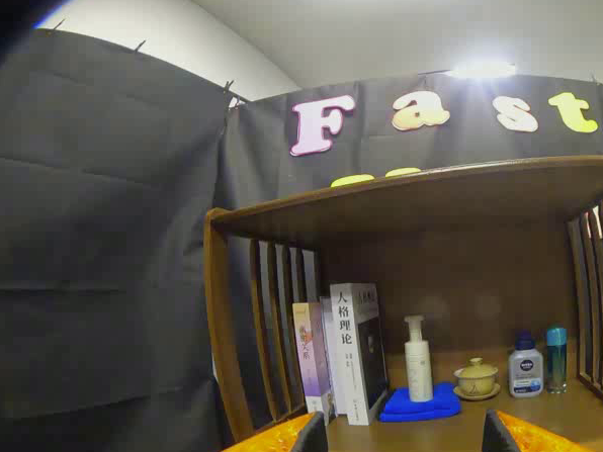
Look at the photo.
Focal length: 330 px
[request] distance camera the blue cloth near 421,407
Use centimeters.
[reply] 41.9 centimeters.
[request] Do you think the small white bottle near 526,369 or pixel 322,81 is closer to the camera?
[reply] The small white bottle near 526,369.
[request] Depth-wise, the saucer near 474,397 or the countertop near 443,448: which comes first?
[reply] The countertop.
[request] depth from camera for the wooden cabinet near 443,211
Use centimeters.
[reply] 45.8 centimeters.
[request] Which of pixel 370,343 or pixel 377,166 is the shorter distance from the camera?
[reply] Pixel 370,343.
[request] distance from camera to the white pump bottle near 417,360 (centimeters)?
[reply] 48.8 centimeters.
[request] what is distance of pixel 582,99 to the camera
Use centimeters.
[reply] 111.3 centimeters.
